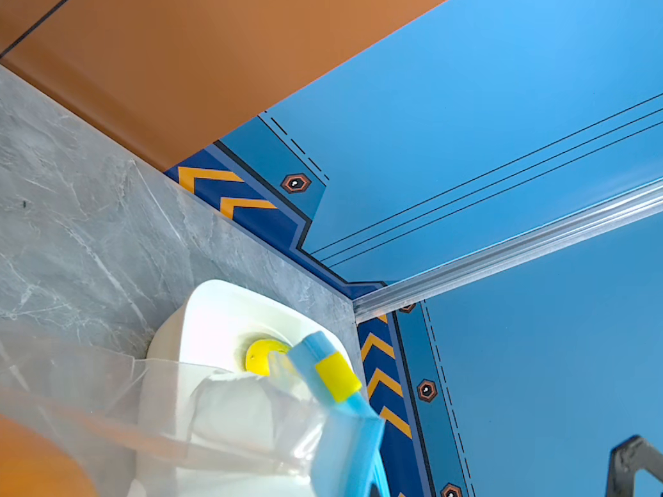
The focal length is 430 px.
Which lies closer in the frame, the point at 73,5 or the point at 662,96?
the point at 73,5

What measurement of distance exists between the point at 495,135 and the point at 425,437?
593 millimetres

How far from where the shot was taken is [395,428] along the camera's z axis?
0.92 meters

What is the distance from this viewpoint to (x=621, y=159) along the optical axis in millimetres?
727

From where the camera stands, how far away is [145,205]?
532 mm

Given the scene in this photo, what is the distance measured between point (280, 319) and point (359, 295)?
472mm

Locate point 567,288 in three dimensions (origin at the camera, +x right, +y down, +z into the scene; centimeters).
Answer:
(48.7, 7.7, 85.1)

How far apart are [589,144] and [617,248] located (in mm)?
265

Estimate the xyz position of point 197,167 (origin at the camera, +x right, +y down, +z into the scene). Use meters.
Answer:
(-0.184, -0.105, 0.615)

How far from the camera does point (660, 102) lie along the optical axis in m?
0.62

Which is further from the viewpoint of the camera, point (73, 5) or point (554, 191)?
point (554, 191)

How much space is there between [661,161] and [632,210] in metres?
0.10

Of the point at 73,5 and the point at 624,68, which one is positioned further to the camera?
the point at 624,68

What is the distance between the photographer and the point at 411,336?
98.7 centimetres

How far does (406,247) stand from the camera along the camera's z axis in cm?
87.9

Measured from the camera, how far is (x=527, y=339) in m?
0.85

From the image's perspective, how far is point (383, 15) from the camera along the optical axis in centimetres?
46.2
